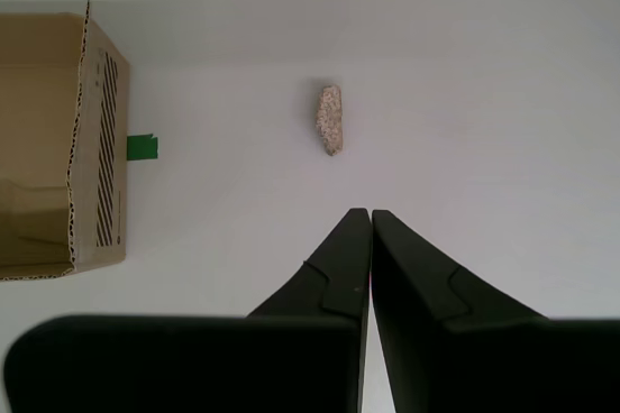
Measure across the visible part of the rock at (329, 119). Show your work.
Physical span ≈ 6.8 cm
Edge pixels: (329, 86), (329, 153)
Span in pixels = 153 − 86 = 67 px
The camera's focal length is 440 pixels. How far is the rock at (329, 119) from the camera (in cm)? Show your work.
Depth = focal length × physical span / span in pixels = 440 × 6.8 / 67 = 44.7 cm
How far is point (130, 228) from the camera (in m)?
0.425
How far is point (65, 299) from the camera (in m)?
0.409
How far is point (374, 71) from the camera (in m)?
0.481
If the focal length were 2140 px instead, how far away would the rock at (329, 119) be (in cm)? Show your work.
Depth = focal length × physical span / span in pixels = 2140 × 6.8 / 67 = 217.2 cm
